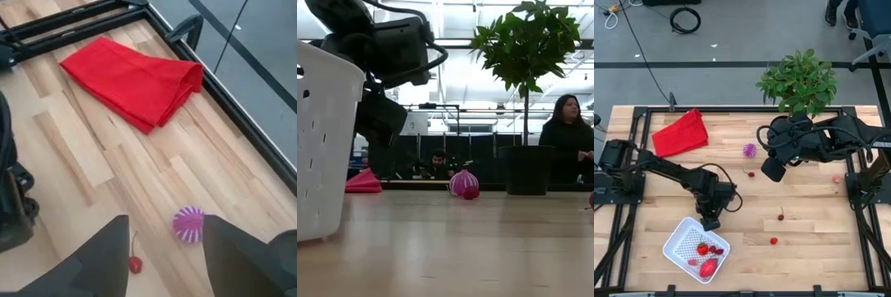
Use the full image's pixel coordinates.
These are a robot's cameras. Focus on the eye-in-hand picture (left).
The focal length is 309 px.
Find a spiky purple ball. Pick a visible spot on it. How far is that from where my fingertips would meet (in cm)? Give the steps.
Where the fingertips would meet: at (170, 224), depth ≈ 10.9 cm
Spiky purple ball: at (188, 224), depth ≈ 44.8 cm
Ahead = object depth − fingertip depth = 44.8 − 10.9 = 33.9 cm
Right of the fingertips ≈ 5.9 cm
Down from the fingertips ≈ 5.8 cm
Straight-line distance = √(ahead² + right² + down²) = √(33.9² + 5.9² + 5.8²) = 34.9 cm
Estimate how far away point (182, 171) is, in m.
0.529
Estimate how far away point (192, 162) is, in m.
0.539
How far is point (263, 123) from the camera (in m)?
1.643
